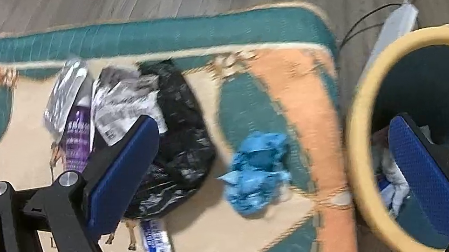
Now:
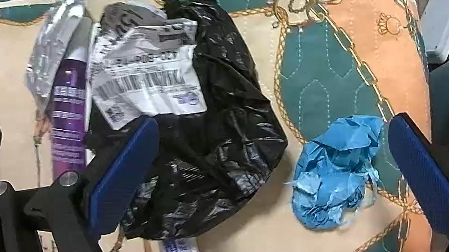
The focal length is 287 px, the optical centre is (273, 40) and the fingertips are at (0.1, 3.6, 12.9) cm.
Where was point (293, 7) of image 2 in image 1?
[225, 64]
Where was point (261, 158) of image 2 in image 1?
[200, 160]
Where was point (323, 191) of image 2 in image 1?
[243, 182]
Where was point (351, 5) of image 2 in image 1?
[267, 59]
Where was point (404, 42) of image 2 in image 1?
[309, 81]
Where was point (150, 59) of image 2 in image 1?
[131, 101]
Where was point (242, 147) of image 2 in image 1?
[189, 154]
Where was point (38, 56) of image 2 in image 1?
[54, 103]
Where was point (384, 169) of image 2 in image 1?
[295, 172]
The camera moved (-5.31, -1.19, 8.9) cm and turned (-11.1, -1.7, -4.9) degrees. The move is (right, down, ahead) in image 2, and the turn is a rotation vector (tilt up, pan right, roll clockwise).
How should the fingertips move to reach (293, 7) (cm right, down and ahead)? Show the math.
Same point in image 1: (225, 64)
Lens distortion: small
Corrected for the turn = (225, 64) rotated by (11.1, 1.7, 4.9) degrees = (234, 4)
Disparity in x = 234 - 293 = -59 px
Pixels from centre = 234 - 273 = -39 px
Depth = (focal length * move right - pixels from centre * move ahead) / disparity = (287 * (-5.31) - (-39) * 8.9) / (-59) = (-1523.97 - (-347.1)) / (-59) = -1176.87 / (-59) = 19.9 cm
Right of the camera = (x - centre x) * depth / focal length = (293 - 273) * 19.9 / 287 = 1.4 cm
Down from the camera = (y - centre y) * depth / focal length = (7 - 40) * 19.9 / 287 = -2.3 cm
Offset = (right, down, depth) - fingertips = (1.4, -2.3, 19.9) - (0.1, 3.6, 12.9) = (1.3, -5.9, 7.0) cm
Between the fingers? no
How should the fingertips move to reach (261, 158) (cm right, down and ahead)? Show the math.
Same point in image 1: (200, 160)
Lens distortion: too large to triangulate
Depth by eye: about 14.1 cm
Right of the camera: about -0.6 cm
Down from the camera: about 6.2 cm
Offset = (right, down, depth) - fingertips = (-0.6, 6.2, 14.1) - (0.1, 3.6, 12.9) = (-0.7, 2.6, 1.2) cm
Between the fingers? no
